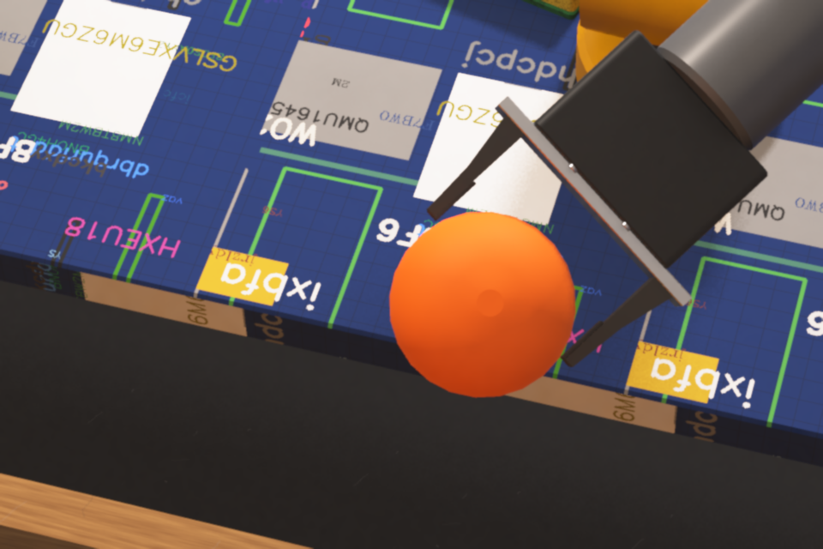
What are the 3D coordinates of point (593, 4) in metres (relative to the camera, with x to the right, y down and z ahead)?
(0.100, -0.147, 1.491)

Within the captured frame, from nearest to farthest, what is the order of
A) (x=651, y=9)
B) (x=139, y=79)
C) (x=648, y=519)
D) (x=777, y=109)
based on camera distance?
(x=777, y=109), (x=651, y=9), (x=139, y=79), (x=648, y=519)

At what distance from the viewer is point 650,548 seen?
2.218 metres

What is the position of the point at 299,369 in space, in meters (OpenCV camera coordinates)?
(-0.096, 0.081, 2.330)

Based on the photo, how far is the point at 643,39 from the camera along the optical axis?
3.864 ft

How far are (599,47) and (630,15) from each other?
0.216 ft

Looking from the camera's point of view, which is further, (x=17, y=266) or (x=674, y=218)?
(x=17, y=266)

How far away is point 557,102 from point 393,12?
0.454m

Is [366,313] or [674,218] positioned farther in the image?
[366,313]

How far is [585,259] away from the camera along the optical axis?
150.5cm

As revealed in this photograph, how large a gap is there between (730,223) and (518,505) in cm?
76.4

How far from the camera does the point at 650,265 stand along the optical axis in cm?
117.8

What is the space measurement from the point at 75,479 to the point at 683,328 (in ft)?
2.986

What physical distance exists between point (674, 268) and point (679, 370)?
6.8cm

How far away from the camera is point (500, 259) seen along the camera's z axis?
1.145m

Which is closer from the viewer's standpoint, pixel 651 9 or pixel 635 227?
pixel 635 227

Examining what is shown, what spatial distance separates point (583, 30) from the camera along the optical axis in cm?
156.0

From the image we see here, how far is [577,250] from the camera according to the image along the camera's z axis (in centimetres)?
150.9

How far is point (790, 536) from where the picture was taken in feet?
7.291

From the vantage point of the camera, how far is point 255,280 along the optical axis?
4.924ft

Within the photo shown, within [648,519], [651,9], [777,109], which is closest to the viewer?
[777,109]

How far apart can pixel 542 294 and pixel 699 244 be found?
37.9 centimetres

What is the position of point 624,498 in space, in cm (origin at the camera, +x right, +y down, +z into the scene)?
(17.5, 18.5, 224.7)
